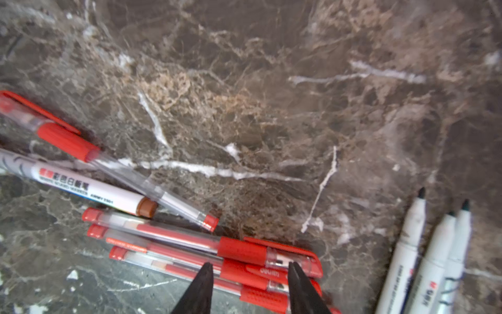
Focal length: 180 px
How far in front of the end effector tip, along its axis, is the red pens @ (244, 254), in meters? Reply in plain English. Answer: The approach-axis offset between the TCP and the red pens @ (244, 254) is 0.008 m.
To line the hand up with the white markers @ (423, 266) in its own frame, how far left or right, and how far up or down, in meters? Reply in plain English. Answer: To center the white markers @ (423, 266) on the tool axis, the gripper moves 0.112 m right and 0.021 m down.
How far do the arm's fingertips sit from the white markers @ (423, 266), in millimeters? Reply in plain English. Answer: The white markers @ (423, 266) lies roughly 114 mm from the fingertips.
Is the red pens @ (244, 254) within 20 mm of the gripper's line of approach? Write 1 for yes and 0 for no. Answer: 1
